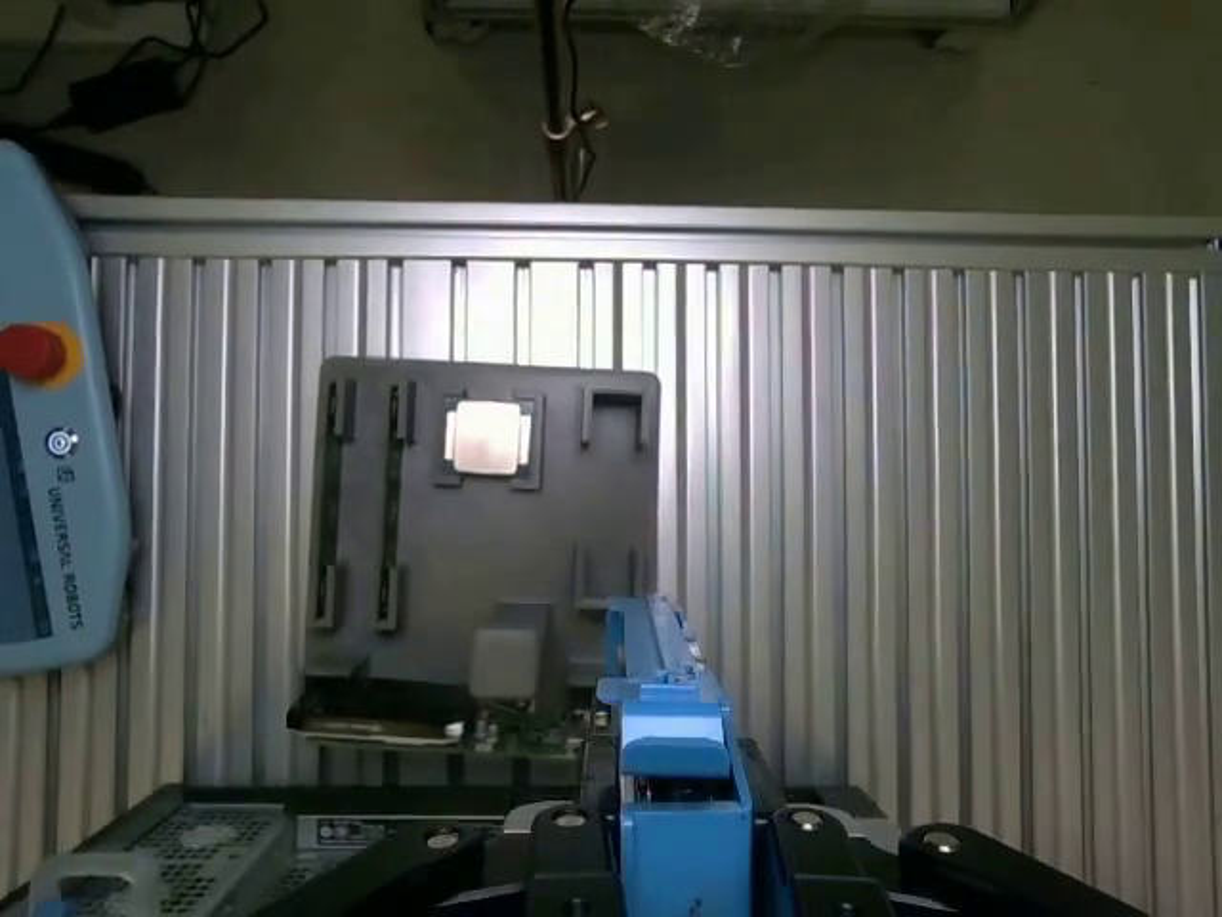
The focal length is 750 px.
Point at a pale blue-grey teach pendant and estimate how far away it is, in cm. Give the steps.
Position in the image: (48, 478)
Edges: (65, 211), (65, 665)
Span in the image = 665 - 211 = 454 px
True span ≈ 25.4 cm
Distance = focal length · true span / span in the image = 750 · 25.4 / 454 = 42.0 cm
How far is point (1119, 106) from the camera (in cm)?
136.0
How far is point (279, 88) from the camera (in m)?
1.294
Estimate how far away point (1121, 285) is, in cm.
48.9
